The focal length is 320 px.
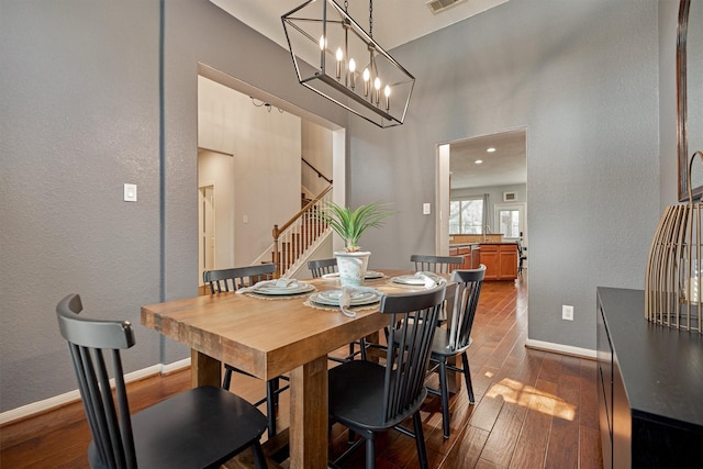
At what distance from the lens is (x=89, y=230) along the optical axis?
206 cm

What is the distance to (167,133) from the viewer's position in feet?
7.90

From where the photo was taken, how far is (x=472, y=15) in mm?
3197

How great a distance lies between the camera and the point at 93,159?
6.81 ft

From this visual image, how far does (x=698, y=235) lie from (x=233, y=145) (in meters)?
5.71

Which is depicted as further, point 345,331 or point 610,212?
point 610,212

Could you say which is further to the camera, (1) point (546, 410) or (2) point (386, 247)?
(2) point (386, 247)

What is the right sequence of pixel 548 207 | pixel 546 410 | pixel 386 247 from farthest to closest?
pixel 386 247
pixel 548 207
pixel 546 410

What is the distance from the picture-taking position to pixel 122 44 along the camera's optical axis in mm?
2207

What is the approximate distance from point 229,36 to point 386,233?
101 inches

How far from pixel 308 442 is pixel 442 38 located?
3.85 meters

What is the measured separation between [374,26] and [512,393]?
3619 mm

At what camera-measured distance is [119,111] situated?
86.1 inches

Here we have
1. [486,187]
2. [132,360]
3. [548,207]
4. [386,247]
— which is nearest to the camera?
[132,360]

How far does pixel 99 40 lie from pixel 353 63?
1.70 m

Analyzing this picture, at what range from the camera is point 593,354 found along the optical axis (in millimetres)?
2590

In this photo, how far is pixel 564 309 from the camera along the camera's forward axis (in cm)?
272

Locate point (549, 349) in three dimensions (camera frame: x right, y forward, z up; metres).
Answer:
(1.74, 2.76, -1.01)

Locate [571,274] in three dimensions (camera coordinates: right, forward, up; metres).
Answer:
(1.87, 2.68, -0.34)

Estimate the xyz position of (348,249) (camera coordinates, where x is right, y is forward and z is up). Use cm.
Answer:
(-1, 162, -8)

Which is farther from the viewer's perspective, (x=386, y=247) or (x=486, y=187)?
(x=486, y=187)

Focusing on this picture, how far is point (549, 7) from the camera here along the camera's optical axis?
2793mm

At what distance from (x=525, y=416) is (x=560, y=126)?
2.32m
